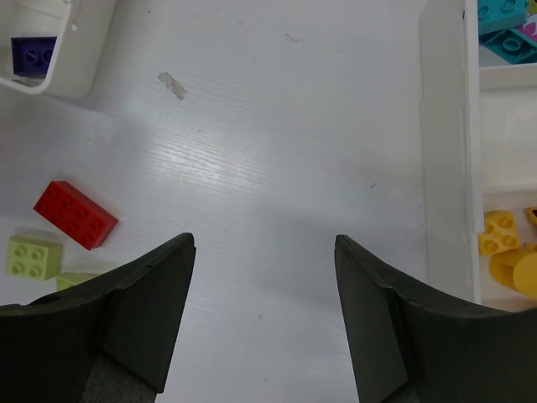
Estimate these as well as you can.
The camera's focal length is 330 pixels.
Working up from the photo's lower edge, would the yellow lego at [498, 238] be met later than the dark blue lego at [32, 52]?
No.
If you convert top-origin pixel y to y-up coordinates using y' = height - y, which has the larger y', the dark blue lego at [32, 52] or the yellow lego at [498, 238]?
The dark blue lego.
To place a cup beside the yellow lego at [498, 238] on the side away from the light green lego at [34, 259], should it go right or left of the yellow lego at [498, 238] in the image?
Right.
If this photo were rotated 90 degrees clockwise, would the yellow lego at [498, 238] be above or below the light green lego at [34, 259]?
Below.
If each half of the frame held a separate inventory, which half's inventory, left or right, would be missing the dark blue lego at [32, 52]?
Right.
